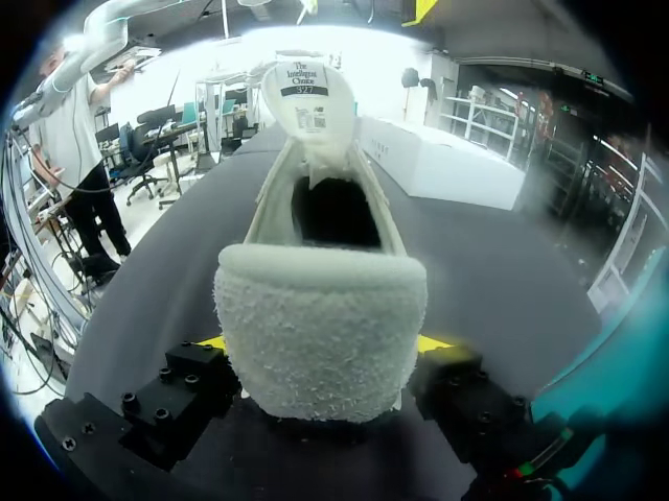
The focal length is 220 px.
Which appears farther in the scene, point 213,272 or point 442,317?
point 213,272

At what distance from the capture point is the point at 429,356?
0.07 metres

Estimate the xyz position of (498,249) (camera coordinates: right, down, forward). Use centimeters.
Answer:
(23.9, -0.5, 24.2)

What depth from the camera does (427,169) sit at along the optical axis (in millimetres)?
311

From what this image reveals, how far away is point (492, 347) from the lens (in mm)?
134

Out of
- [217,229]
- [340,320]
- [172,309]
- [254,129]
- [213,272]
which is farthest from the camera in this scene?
[254,129]

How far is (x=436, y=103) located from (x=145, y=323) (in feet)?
17.65

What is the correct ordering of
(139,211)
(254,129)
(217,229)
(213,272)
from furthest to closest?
(254,129)
(139,211)
(217,229)
(213,272)

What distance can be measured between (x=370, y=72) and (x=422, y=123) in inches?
62.42

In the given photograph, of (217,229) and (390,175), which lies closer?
(217,229)

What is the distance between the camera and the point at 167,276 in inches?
7.00

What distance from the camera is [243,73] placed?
119.0 cm

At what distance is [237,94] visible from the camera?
2.75 m

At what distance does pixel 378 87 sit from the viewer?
3.42 meters

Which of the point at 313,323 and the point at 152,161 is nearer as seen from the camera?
the point at 313,323

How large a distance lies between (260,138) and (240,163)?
12.69 inches

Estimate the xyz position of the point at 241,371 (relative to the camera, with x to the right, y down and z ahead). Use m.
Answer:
(-0.030, 0.041, 0.065)

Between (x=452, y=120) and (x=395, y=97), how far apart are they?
138.9cm

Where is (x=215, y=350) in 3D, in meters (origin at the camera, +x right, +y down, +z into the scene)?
(-0.044, 0.038, 0.073)

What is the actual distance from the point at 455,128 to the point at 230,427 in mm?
5357

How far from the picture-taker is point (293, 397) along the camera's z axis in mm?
63

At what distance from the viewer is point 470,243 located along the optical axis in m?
0.25

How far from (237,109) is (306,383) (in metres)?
4.59
